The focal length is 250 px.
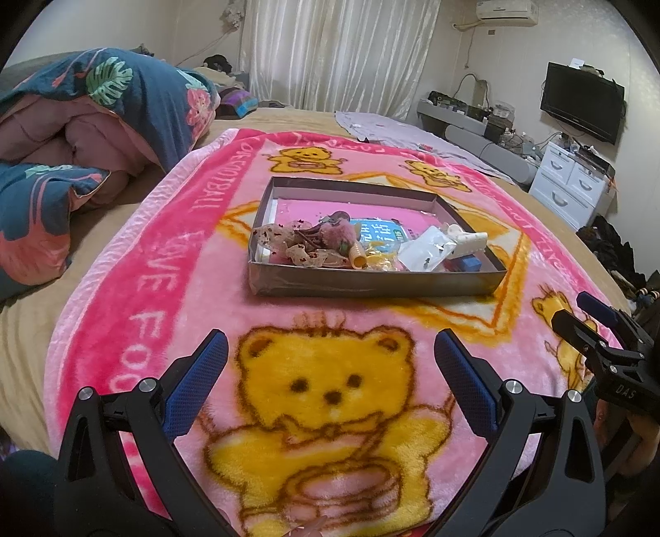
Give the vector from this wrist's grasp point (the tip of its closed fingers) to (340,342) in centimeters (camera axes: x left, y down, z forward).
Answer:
(-1.0, 3.1, 7.7)

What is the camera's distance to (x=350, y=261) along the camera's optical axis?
0.26 meters

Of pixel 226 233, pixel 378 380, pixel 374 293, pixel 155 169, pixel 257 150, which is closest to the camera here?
pixel 378 380

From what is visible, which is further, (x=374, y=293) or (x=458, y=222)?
(x=458, y=222)

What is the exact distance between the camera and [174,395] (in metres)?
0.06

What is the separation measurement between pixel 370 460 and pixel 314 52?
292.3 centimetres

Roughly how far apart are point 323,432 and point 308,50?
2898 mm

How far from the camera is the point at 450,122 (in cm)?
208.2

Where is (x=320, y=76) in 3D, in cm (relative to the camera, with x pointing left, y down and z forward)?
(8.7, -194.8, 214.1)

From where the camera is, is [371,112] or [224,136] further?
[371,112]

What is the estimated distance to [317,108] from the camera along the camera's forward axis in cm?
237.2

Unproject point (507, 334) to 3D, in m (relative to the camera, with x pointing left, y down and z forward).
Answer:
(-0.200, 0.080, 0.227)

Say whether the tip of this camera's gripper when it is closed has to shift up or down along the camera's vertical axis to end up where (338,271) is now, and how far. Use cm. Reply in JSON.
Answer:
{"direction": "up", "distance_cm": 2.8}

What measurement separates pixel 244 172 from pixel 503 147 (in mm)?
2226

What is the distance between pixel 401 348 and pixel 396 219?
0.795 ft

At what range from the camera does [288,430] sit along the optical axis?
5.55 inches

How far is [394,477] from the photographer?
5.03 inches

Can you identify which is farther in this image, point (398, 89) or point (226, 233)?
point (398, 89)

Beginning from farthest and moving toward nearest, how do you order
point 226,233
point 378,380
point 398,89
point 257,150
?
1. point 398,89
2. point 257,150
3. point 226,233
4. point 378,380

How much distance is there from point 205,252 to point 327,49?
8.999ft

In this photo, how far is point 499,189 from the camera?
710 millimetres

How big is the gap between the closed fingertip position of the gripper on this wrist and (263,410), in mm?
81

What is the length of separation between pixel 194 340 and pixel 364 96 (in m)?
2.94

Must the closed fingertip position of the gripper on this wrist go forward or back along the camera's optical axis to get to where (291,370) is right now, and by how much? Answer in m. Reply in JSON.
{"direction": "forward", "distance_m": 0.047}

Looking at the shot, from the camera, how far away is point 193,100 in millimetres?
419

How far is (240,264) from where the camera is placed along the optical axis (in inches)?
10.61

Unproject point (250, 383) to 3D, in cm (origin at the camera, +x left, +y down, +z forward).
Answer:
(5.7, 8.7, 16.3)
